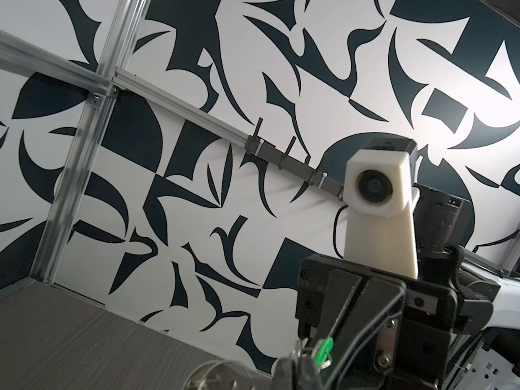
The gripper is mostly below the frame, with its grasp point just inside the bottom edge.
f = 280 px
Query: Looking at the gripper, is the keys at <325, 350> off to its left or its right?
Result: right
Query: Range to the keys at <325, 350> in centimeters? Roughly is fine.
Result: 13cm
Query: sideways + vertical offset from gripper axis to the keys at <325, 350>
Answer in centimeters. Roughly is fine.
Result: right 2cm and down 2cm
